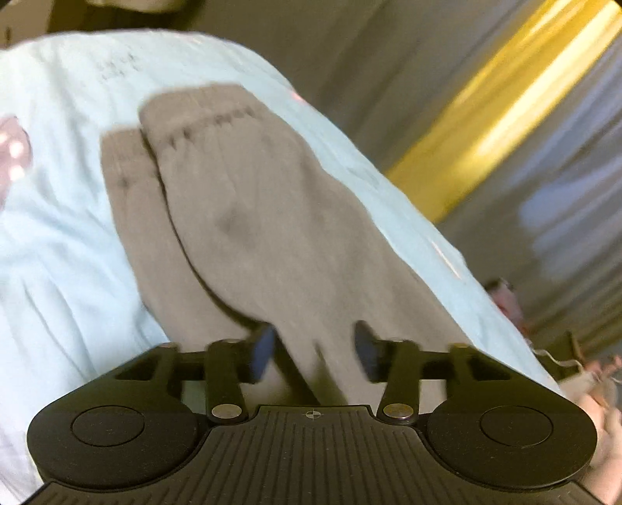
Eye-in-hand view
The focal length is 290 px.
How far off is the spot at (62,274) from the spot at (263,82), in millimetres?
About 389 millimetres, straight-line.
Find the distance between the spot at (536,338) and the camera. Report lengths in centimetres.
Depth: 116.5 centimetres.
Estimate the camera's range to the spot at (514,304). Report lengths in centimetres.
Looks like 109.4 centimetres.
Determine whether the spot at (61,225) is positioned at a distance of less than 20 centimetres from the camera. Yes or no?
yes
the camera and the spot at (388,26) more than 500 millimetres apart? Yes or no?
yes
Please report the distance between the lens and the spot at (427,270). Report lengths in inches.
It's roughly 13.7 inches from the lens.
